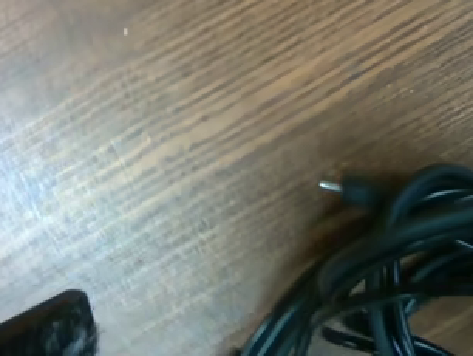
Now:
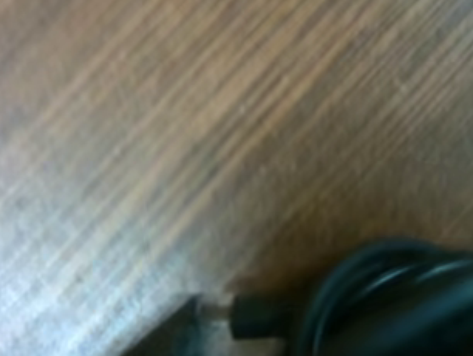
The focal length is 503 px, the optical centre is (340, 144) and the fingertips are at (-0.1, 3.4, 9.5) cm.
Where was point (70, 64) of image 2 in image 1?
out of view
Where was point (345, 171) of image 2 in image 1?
[446, 105]
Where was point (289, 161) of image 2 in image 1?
[409, 86]
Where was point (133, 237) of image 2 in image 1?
[284, 105]
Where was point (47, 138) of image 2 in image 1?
[248, 15]
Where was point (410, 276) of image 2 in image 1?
[460, 195]
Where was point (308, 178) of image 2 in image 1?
[418, 102]
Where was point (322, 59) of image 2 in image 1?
[456, 21]
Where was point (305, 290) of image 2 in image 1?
[390, 183]
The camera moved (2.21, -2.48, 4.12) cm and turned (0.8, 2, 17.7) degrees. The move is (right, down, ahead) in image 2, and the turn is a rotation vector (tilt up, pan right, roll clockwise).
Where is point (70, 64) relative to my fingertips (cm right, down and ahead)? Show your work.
Same point in image 1: out of view, so can't triangulate
Estimated depth ≈ 11.2 cm
Right of the camera = (x − centre x) × depth ÷ focal length = (70 − 340) × 11.2 ÷ 503 = -6.0 cm
Down from the camera = (y − centre y) × depth ÷ focal length = (64 − 144) × 11.2 ÷ 503 = -1.8 cm
Offset = (right, down, depth) − fingertips = (-6.0, -1.8, 11.2) − (-0.1, 3.4, 9.5) = (-5.9, -5.2, 1.7) cm
Would the fingertips close on that exact spot? no
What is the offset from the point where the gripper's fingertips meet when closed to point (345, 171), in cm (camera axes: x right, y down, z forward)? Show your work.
Same point in image 1: (446, 105)
Lens distortion: small
Without the rotation = (446, 105) rotated by (-0.8, -2, -17.7) degrees = (412, 85)
Disparity in y = 85 − 171 = -86 px
Pixels from centre = 85 − 144 = -59 px
Depth = (focal length × move down − pixels from centre × move ahead) ÷ disparity = (503 × (-2.48) − (-59) × 4.12) ÷ (-86) = (-1247.44 − (-243.08)) ÷ (-86) = -1004.36 ÷ (-86) = 11.7 cm
Right of the camera = (x − centre x) × depth ÷ focal length = (345 − 340) × 11.7 ÷ 503 = 0.1 cm
Down from the camera = (y − centre y) × depth ÷ focal length = (171 − 144) × 11.7 ÷ 503 = 0.6 cm
Offset = (right, down, depth) − fingertips = (0.1, 0.6, 11.7) − (-0.1, 3.4, 9.5) = (0.2, -2.8, 2.2) cm
Would the fingertips close on that exact spot? no
